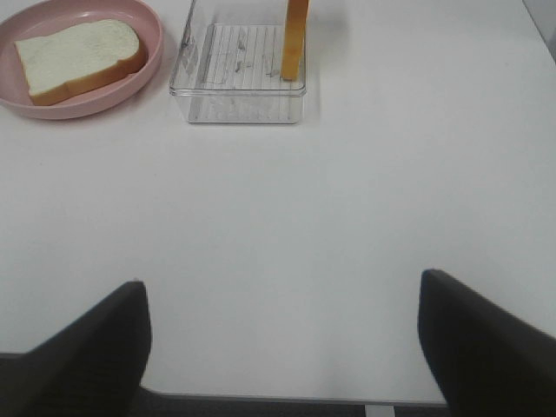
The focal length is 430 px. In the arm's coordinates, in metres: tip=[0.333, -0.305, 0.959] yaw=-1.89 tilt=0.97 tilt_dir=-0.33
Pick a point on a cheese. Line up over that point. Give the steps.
Cheese: pixel (300, 16)
Where the gripper would land: below the image
Offset right in the image ≈ 0.028 m
Offset up in the image ≈ 0.335 m
Image right, in the arm's axes = (cos(yaw), sin(yaw)) = (cos(-1.89), sin(-1.89)) = (-0.314, -0.949)
Image up, in the arm's axes = (-sin(yaw), cos(yaw)) = (0.949, -0.314)
Move = offset right × image right + offset up × image up = 0.028 × (-0.314, -0.949) + 0.335 × (0.949, -0.314) = (0.309, -0.132) m
Target = tip + move = (0.333, -0.305) + (0.309, -0.132) = (0.642, -0.437) m
Length of the move = √(0.309² + (-0.132)²) = 0.336 m
Lined up before moving (within 0.02 m)? 0.336 ≥ 0.02, so no
